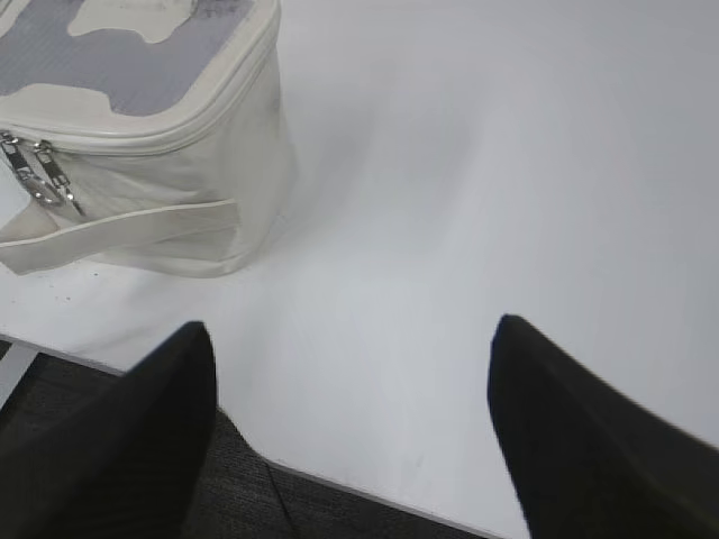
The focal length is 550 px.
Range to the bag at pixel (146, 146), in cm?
Estimated at 28.1 cm.
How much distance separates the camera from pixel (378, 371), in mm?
355 mm.
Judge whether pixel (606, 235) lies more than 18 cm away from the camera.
Yes
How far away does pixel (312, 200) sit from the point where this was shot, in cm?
About 43.3 cm.
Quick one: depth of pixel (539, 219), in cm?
Close to 42.1 cm.
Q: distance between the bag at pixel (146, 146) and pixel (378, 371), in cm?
Best guess: 19.2 cm.
